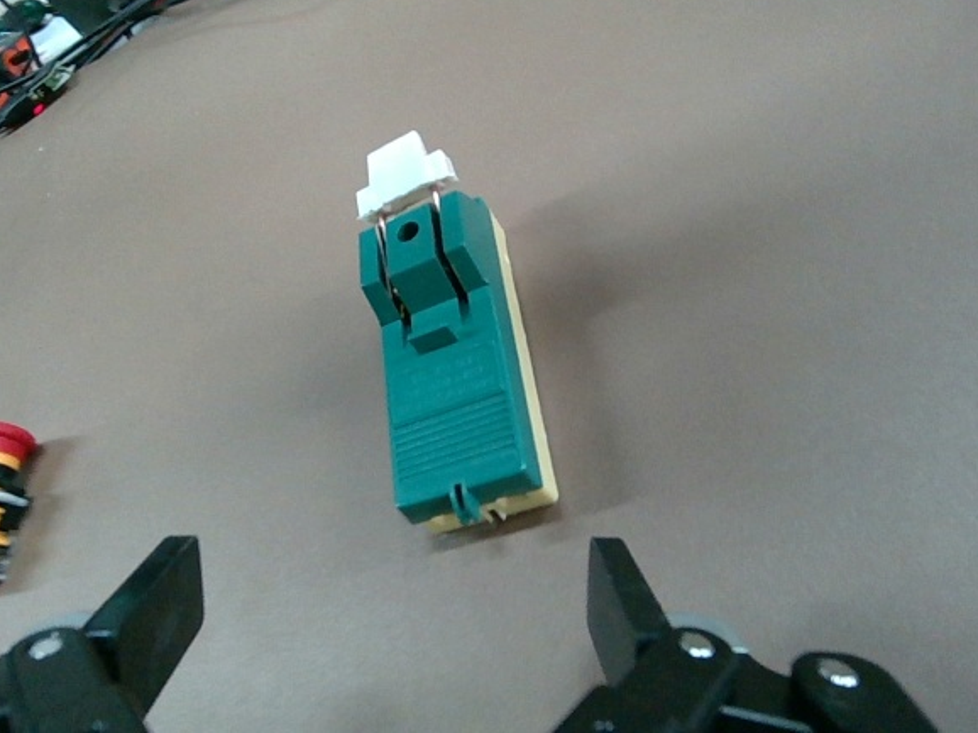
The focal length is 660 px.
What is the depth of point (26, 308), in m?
0.431
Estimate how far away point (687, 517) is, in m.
0.184
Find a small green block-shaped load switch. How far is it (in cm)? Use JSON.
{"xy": [466, 418], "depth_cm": 19.8}
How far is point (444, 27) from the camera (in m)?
0.378
